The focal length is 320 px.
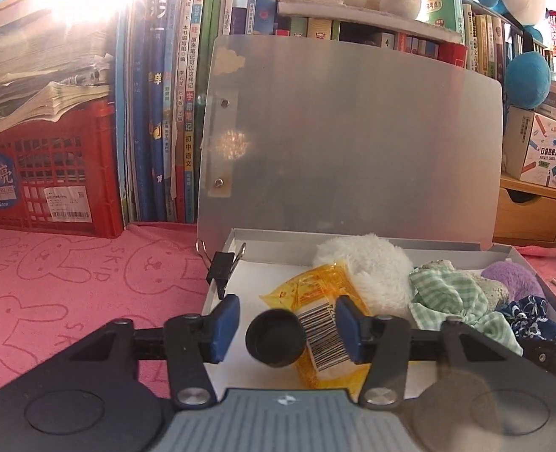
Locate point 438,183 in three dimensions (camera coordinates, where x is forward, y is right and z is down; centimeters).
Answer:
(29.9, 16.7, -4.4)

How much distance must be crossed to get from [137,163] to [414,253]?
0.958ft

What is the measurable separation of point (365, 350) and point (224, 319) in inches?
2.02

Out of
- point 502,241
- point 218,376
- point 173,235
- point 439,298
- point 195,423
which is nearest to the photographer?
point 195,423

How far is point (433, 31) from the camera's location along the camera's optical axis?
267mm

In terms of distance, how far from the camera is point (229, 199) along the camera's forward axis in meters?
0.29

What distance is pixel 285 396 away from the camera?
0.196ft

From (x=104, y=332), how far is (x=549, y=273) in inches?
18.39

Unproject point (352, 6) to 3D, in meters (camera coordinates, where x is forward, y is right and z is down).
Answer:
(0.266, 0.076, -0.229)

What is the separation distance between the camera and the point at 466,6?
283 millimetres

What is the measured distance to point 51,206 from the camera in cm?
29.6

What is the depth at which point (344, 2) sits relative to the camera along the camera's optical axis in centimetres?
28.9

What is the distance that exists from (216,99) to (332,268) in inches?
7.36

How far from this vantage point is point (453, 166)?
0.965 feet

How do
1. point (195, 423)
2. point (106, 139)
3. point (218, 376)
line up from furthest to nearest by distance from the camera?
point (106, 139), point (218, 376), point (195, 423)

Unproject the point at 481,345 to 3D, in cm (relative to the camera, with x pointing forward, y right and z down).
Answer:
(7.3, 5.9, 3.5)

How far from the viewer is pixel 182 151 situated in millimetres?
307

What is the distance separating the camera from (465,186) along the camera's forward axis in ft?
0.97

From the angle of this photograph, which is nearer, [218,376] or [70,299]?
[218,376]

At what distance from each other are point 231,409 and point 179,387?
1.5cm

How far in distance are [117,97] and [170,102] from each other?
0.06m

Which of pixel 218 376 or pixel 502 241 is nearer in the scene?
pixel 218 376

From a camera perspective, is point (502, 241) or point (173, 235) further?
point (502, 241)
